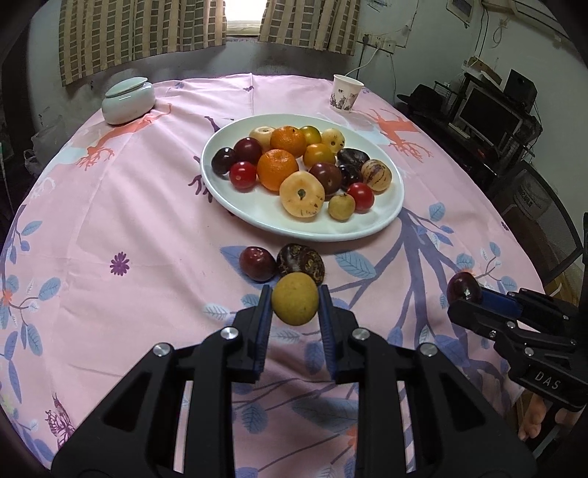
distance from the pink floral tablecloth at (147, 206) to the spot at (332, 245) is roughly 215 mm
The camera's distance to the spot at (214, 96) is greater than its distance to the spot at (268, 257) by 266 mm.
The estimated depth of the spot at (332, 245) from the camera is 227 mm.
